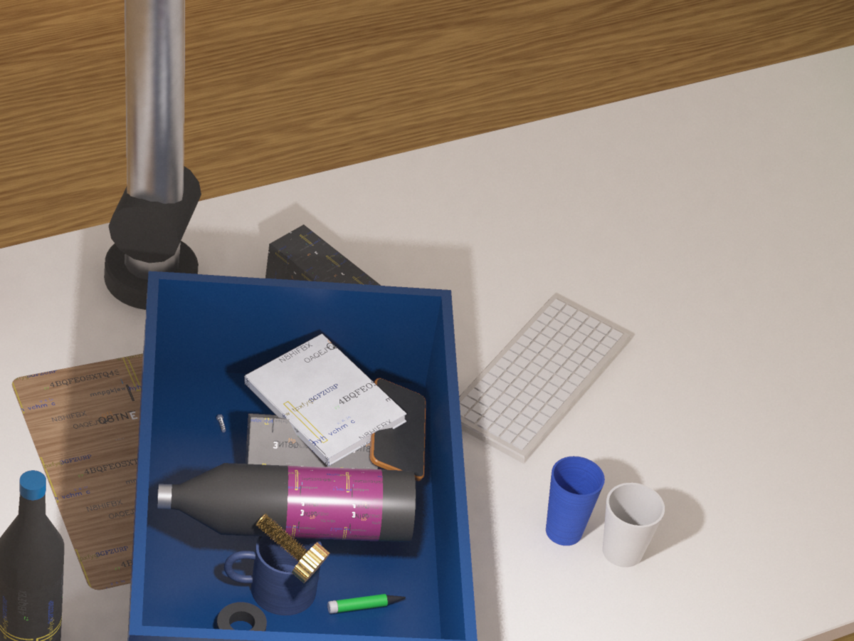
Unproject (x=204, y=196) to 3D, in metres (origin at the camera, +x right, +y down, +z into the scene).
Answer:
(-0.423, -0.236, 4.638)

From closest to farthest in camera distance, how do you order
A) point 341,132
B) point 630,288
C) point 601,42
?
point 630,288 → point 341,132 → point 601,42

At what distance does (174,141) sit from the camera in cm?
321.4

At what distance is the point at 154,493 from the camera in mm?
3137

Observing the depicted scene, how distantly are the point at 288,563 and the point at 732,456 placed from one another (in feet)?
2.141

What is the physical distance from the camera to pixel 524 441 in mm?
3269

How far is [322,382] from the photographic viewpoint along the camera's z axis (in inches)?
124.07

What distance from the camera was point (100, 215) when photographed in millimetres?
4562

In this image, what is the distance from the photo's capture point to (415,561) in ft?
10.209

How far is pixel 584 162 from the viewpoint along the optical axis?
3.729m

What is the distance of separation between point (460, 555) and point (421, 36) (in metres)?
2.339

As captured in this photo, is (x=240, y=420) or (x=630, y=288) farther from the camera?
(x=630, y=288)

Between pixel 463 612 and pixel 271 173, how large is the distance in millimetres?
1994

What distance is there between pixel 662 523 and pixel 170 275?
0.724m

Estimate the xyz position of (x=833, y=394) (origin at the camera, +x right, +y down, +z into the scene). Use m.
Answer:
(0.573, 0.105, 3.434)

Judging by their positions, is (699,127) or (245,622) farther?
(699,127)

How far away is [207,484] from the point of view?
2953 mm
